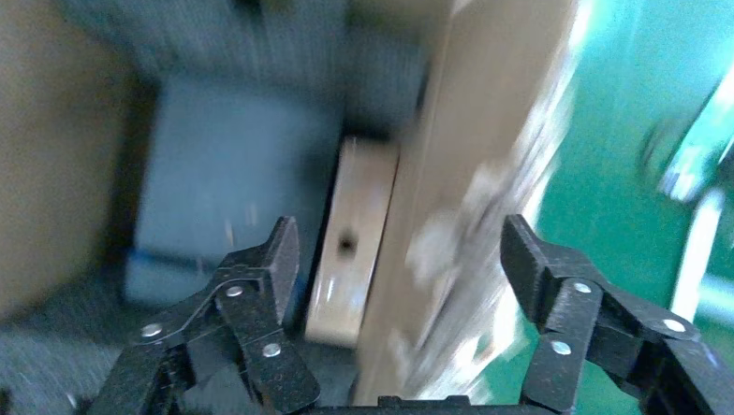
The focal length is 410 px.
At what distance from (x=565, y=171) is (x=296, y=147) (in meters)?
0.251

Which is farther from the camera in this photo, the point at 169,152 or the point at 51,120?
the point at 169,152

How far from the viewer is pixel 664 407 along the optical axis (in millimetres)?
93

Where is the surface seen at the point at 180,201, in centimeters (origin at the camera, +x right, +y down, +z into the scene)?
(-18.7, -0.6, 41.2)

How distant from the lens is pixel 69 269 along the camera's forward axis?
1.194ft

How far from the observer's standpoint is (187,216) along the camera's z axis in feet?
1.361

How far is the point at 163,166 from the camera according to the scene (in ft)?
1.334

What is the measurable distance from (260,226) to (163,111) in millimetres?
145

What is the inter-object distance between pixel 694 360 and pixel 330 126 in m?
0.359

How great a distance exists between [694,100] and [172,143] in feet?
1.561

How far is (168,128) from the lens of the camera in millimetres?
402

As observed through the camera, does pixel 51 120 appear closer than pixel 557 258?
No

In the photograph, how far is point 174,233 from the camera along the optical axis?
41.6 centimetres

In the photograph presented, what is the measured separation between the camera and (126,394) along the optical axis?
8.2 cm

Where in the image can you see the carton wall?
(472,171)

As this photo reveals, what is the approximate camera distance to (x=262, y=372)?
0.085 meters

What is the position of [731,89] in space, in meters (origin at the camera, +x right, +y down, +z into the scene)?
(0.313, -0.102, 0.342)

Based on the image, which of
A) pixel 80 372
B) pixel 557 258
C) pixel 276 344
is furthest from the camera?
pixel 80 372
